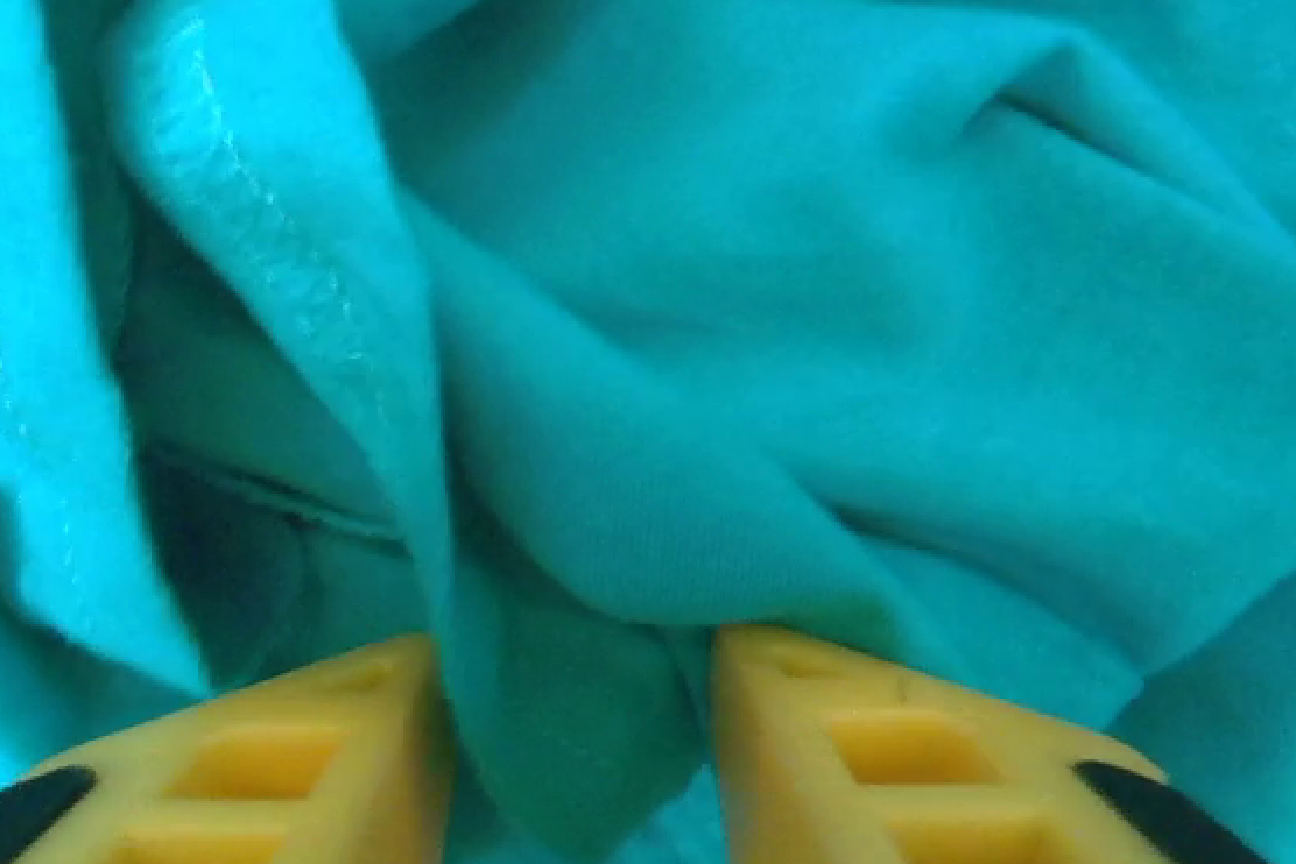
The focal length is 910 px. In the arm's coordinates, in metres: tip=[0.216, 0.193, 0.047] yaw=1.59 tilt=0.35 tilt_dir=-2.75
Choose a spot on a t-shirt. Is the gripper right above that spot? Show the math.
T-shirt: at (595, 702)
Spot straight below the gripper: (584, 671)
Gap right in the image ≈ 0.001 m
Gap up in the image ≈ -0.002 m
Image right, in the arm's axes = (cos(yaw), sin(yaw)) = (cos(1.59), sin(1.59)) = (-0.019, 1.000)
Image up, in the arm's axes = (-sin(yaw), cos(yaw)) = (-1.000, -0.019)
Move = gap right × image right + gap up × image up = 0.001 × (-0.019, 1.000) + (-0.002) × (-1.000, -0.019) = (0.002, 0.001) m
Goal = tip + move = (0.216, 0.193) + (0.002, 0.001) = (0.218, 0.194) m
Distance to move = √(0.002² + 0.001²) = 0.002 m
Lined up (within 0.02 m)? 0.002 < 0.02, so yes
